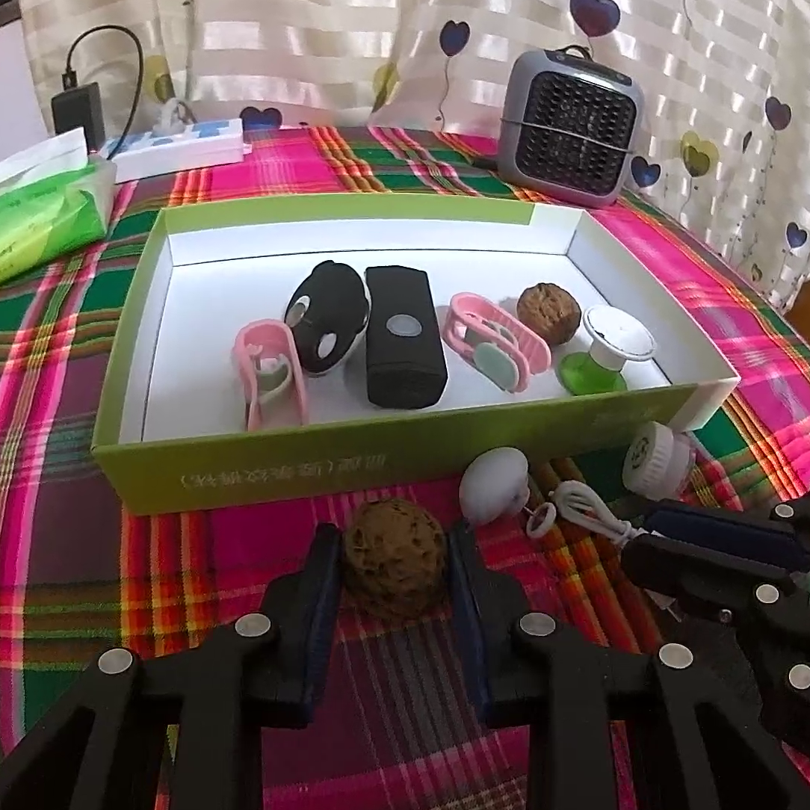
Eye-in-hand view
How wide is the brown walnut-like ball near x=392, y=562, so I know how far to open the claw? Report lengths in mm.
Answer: 24 mm
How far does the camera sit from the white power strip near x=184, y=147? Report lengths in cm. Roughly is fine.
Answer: 31 cm
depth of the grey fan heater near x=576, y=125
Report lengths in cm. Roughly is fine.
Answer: 30 cm
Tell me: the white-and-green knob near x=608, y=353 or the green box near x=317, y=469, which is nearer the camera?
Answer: the green box
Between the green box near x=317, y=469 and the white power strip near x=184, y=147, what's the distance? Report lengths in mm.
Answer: 337 mm
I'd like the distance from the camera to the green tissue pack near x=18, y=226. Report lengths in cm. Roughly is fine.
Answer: 19 cm
